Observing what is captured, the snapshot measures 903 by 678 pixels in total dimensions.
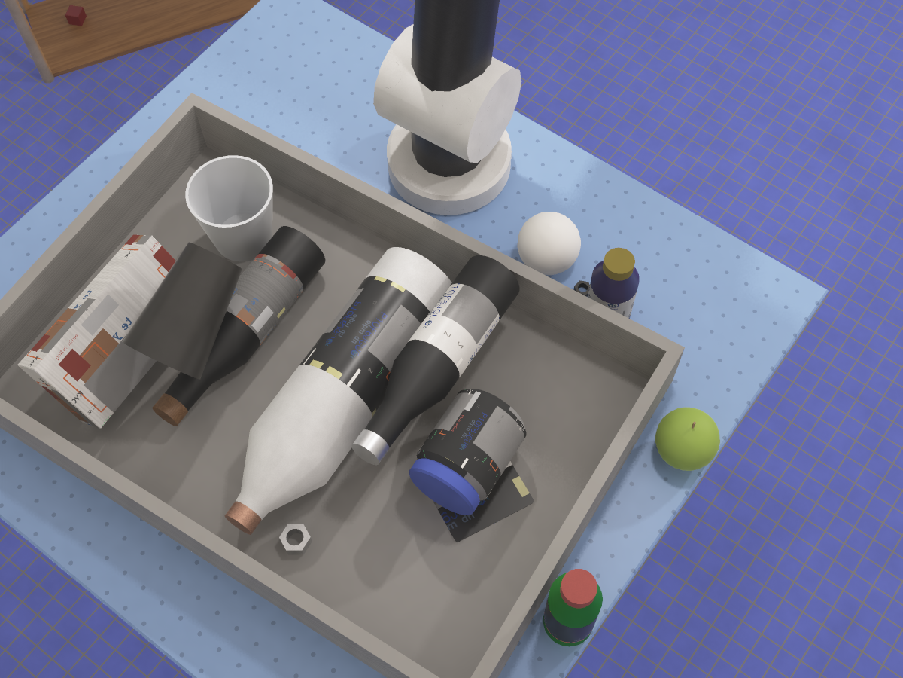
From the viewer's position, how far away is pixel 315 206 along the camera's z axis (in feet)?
4.149

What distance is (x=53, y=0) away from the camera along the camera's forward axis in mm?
2251

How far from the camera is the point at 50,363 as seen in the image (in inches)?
42.36

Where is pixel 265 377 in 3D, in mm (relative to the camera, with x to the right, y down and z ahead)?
(-190, 40, 1166)

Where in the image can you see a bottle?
[439,351]

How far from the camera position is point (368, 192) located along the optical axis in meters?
1.185

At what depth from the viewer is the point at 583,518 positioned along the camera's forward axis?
40.10 inches

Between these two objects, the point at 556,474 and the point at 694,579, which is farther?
the point at 694,579

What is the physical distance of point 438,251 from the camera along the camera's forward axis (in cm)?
119.4

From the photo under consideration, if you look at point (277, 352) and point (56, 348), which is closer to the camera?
point (56, 348)

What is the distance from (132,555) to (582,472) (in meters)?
0.439

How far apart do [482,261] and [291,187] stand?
273mm

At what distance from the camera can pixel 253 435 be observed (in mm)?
1058

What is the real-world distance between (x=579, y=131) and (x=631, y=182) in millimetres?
845

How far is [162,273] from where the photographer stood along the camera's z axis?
45.11 inches

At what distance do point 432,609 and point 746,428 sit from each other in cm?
91.3

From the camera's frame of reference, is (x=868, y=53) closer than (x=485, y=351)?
No

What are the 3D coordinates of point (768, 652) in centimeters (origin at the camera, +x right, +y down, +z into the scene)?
(46.0, 45.4, 165.2)
